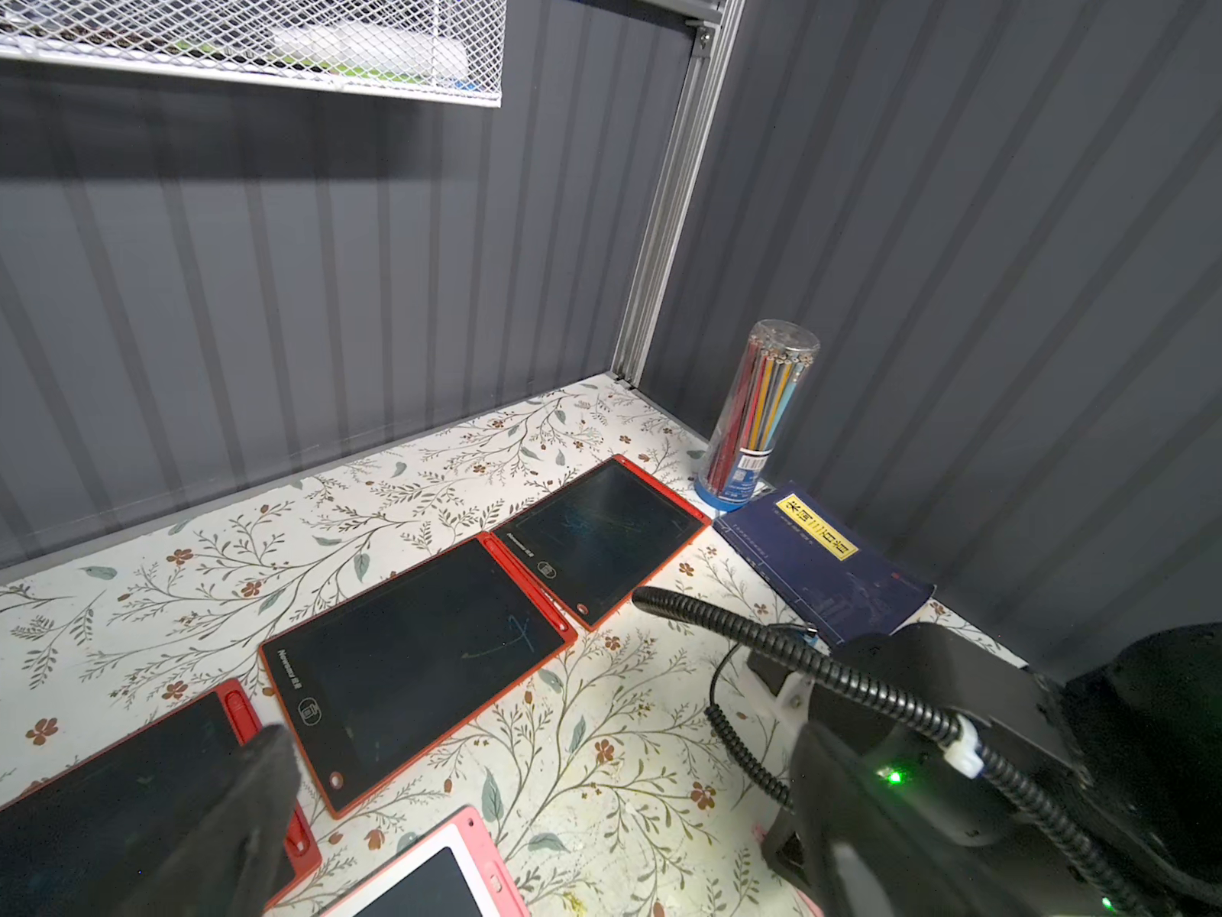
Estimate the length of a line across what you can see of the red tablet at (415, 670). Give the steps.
Actual size ≈ 13.6 cm
Endpoints: (359, 595), (458, 727)
Apparent size = sqrt((458 - 359)^2 + (727 - 595)^2) = 165 px
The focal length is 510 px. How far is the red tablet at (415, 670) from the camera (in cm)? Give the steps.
Distance from the camera = focal length * actual size / apparent size = 510 * 13.6 / 165 = 42.0 cm
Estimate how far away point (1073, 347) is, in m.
0.466
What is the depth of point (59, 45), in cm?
26.5
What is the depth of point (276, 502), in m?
0.515
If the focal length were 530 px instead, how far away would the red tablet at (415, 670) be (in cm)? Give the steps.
Distance from the camera = focal length * actual size / apparent size = 530 * 13.6 / 165 = 43.7 cm
